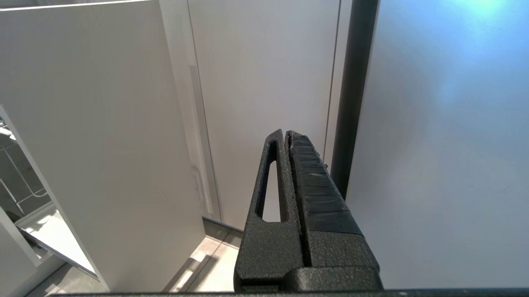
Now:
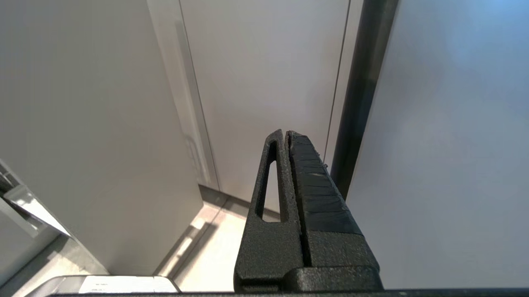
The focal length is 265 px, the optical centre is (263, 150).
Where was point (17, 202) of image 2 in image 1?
[26, 229]
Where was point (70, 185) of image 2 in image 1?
[89, 202]
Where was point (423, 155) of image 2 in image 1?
[406, 176]
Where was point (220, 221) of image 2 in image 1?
[221, 254]
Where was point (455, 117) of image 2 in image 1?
[428, 140]
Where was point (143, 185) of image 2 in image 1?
[151, 209]
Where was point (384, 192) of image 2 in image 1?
[375, 214]
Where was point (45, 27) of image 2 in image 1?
[90, 66]
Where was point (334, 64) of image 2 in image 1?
[324, 99]
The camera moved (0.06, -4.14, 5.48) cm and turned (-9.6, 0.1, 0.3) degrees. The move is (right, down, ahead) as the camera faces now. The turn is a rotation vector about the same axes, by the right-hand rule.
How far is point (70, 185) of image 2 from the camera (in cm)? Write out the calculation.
Same point in image 1: (89, 202)
Lens distortion: small
Without the rotation = (89, 202) rotated by (9.6, -0.1, -0.3) degrees = (92, 158)
Parallax in y = 158 - 185 = -27 px
Pixels from centre = 158 - 150 = 8 px
Depth = (focal length * move down - pixels from centre * move ahead) / parallax = (265 * (-4.14) - 8 * 5.48) / (-27) = (-1097.1 - 43.84) / (-27) = -1140.94 / (-27) = 42.3 cm
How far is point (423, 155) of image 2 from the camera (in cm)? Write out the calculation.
Same point in image 1: (406, 176)
Lens distortion: small
Without the rotation = (406, 176) rotated by (9.6, -0.1, -0.3) degrees = (405, 131)
Parallax in y = 131 - 155 = -24 px
Pixels from centre = 131 - 150 = -19 px
Depth = (focal length * move down - pixels from centre * move ahead) / parallax = (265 * (-4.14) - (-19) * 5.48) / (-24) = (-1097.1 - (-104.12)) / (-24) = -992.98 / (-24) = 41.4 cm
